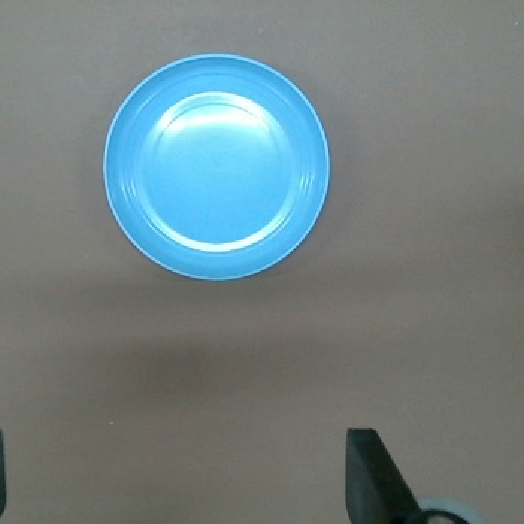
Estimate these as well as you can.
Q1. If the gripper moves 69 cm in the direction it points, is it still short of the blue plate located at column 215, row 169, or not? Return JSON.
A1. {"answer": false}

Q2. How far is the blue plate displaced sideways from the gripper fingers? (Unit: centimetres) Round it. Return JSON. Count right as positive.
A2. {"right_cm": 1}

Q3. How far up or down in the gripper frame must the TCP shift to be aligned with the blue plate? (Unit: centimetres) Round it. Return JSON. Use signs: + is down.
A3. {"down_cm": -8}

